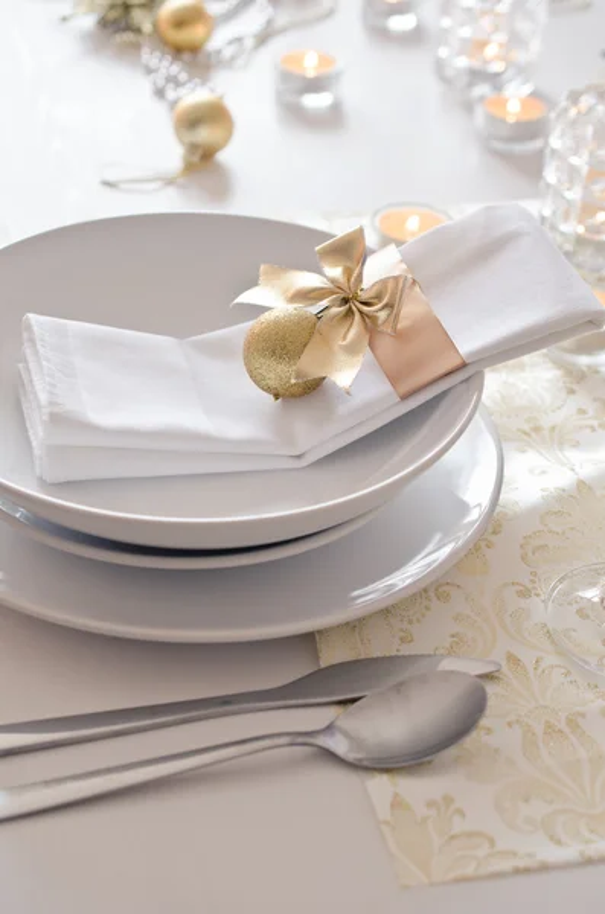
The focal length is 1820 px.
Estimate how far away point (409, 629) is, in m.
0.72
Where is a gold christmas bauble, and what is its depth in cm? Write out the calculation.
Pixel: (279, 351)
Endpoints: (276, 398), (282, 308)
Apparent span = √((282 − 276)² + (398 − 308)²) = 90 px
Actual span ≈ 3.7 cm
Depth = focal length × actual span ÷ apparent span = 1820 × 3.7 ÷ 90 = 74.8 cm
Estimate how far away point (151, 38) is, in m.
1.21
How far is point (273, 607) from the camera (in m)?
0.70
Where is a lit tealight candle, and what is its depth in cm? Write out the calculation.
Pixel: (406, 223)
Endpoints: (374, 226), (448, 217)
Apparent span = √((448 − 374)² + (226 − 217)²) = 75 px
Actual span ≈ 4.0 cm
Depth = focal length × actual span ÷ apparent span = 1820 × 4.0 ÷ 75 = 97.1 cm
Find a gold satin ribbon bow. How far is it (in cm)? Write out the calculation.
Pixel: (339, 302)
Endpoints: (293, 378), (396, 249)
Apparent span = √((396 − 293)² + (378 − 249)²) = 165 px
Actual span ≈ 7.0 cm
Depth = focal length × actual span ÷ apparent span = 1820 × 7.0 ÷ 165 = 77.2 cm
